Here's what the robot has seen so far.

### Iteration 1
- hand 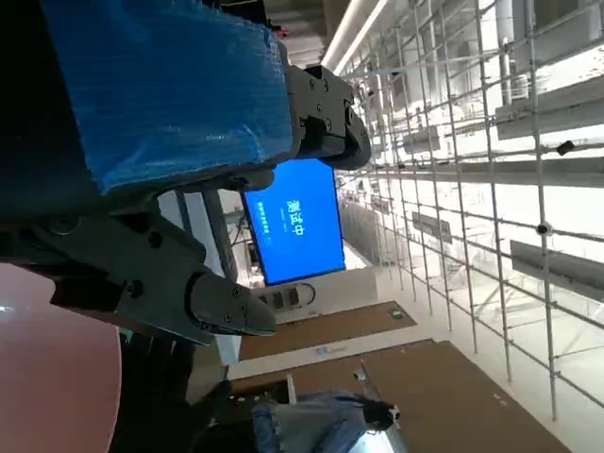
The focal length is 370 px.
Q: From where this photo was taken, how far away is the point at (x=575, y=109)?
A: Roughly 2.41 meters.
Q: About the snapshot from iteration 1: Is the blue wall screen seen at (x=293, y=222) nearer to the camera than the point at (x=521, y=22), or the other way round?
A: Closer: the blue wall screen seen at (x=293, y=222)

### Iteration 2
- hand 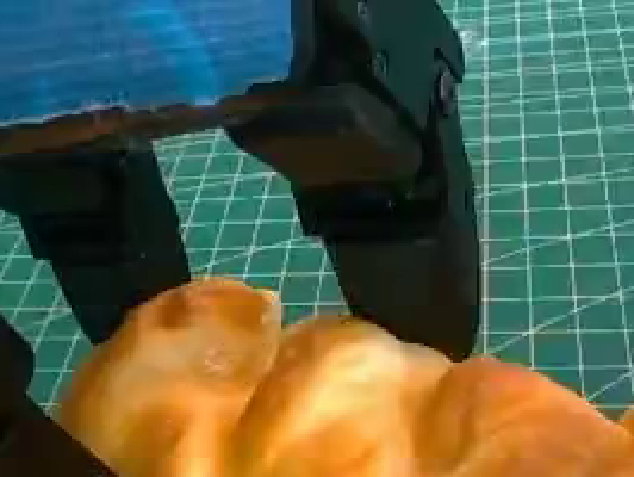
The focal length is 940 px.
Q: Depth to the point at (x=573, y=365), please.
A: Looks like 0.20 meters.
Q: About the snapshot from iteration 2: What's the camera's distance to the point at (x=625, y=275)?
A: The point at (x=625, y=275) sits about 0.21 meters away.
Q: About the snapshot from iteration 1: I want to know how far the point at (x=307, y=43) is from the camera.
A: Roughly 5.04 meters.
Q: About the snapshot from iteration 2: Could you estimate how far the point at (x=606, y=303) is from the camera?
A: I'd say 0.21 meters.
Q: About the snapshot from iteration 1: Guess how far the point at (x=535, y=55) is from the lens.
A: About 2.64 meters from the camera.
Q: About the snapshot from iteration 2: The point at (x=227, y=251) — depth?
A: It's about 0.24 meters away.
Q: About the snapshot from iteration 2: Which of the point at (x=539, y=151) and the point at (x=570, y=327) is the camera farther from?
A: The point at (x=539, y=151) lies farther out.
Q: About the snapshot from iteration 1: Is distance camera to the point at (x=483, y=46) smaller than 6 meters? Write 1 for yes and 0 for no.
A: 1
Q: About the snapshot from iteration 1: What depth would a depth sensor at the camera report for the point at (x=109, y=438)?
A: Depth: 0.29 meters.
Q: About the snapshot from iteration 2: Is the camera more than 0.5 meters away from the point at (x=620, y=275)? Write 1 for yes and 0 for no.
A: 0
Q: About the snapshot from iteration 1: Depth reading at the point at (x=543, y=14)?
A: Approximately 2.51 meters.
